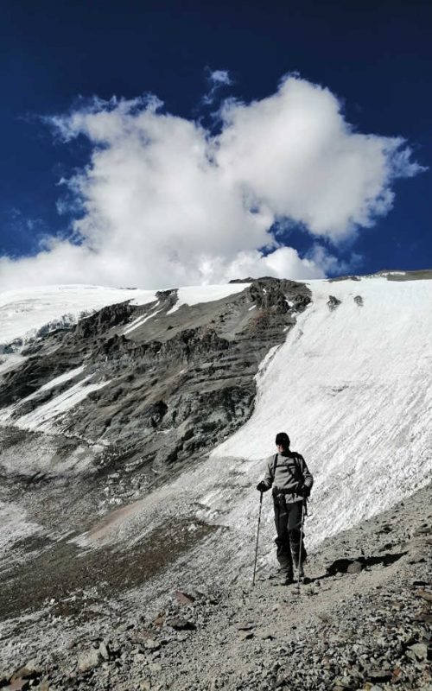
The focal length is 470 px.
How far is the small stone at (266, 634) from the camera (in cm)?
783.2
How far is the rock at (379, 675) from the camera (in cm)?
556.6
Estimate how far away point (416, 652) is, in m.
5.828
